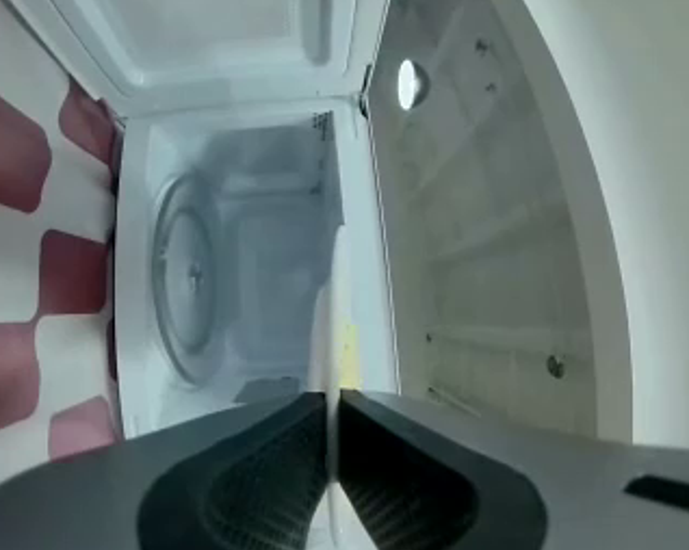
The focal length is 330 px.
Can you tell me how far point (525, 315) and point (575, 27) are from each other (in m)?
2.605

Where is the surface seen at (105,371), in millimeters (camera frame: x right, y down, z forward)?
(-209, 92, 247)

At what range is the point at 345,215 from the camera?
0.273 metres

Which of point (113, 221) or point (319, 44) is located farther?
point (113, 221)

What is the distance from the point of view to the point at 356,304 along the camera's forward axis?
0.268m

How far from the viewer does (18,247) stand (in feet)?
0.511

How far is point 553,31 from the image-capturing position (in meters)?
1.237

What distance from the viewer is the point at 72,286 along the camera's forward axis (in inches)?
8.40

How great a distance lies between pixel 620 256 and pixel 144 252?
60.94 inches

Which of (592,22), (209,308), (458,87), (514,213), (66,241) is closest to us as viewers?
(66,241)

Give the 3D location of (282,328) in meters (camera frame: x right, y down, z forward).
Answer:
(-0.097, 0.086, 0.515)

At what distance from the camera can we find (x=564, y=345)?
2.636 metres

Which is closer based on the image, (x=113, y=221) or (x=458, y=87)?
(x=113, y=221)

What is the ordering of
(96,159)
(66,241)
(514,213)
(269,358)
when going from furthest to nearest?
(514,213), (269,358), (96,159), (66,241)

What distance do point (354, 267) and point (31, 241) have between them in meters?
0.244

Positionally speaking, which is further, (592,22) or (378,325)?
(592,22)

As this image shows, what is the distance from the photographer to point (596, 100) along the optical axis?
47.37 inches

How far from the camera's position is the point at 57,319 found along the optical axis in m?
0.194

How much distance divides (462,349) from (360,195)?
472.7cm

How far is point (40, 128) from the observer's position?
0.164 metres

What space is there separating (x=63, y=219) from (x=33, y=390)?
0.129 metres

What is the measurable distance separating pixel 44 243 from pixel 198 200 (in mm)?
224

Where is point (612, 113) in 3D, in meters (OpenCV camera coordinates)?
(1.283, -0.714, 1.202)
